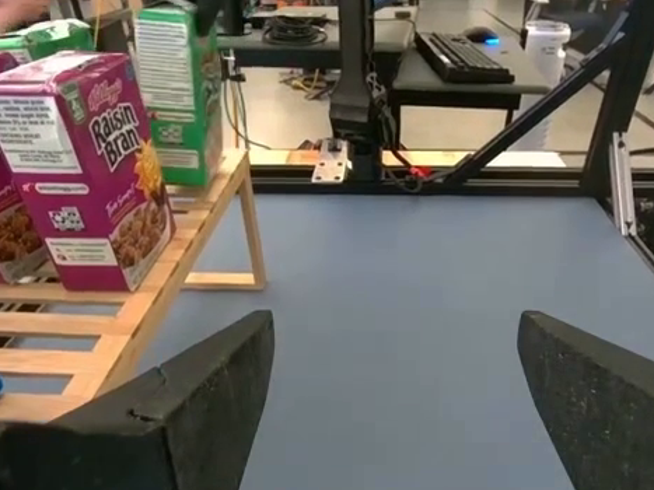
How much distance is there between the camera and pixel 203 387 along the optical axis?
0.07 m

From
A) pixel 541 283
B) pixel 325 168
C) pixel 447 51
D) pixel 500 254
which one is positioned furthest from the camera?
pixel 447 51

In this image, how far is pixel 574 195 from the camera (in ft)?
2.27

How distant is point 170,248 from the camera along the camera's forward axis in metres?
0.32

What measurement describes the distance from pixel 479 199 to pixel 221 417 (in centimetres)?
67.7

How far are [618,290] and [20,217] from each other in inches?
22.67

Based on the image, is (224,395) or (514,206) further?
(514,206)

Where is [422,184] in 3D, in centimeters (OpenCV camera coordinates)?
(15.1, -9.6, 70.8)

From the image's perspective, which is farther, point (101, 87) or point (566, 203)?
point (566, 203)

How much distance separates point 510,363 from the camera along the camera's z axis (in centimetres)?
42.9

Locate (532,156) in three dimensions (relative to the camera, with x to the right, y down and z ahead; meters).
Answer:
(0.380, -0.164, 0.813)

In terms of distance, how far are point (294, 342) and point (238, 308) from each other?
3.37 inches

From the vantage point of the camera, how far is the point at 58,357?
0.773 feet

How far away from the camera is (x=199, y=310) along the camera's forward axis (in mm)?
518

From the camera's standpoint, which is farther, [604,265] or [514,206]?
[514,206]

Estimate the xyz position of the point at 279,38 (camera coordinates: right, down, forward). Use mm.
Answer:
(-110, -485, 1077)

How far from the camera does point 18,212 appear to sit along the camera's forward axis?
284 millimetres

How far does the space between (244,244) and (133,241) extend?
350mm

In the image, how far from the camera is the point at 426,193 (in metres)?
0.72

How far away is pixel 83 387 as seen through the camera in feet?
0.72

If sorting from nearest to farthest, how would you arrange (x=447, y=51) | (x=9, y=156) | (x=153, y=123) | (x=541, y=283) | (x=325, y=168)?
1. (x=9, y=156)
2. (x=153, y=123)
3. (x=541, y=283)
4. (x=325, y=168)
5. (x=447, y=51)

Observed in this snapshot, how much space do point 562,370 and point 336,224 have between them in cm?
57.4

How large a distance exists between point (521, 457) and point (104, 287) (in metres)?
0.33
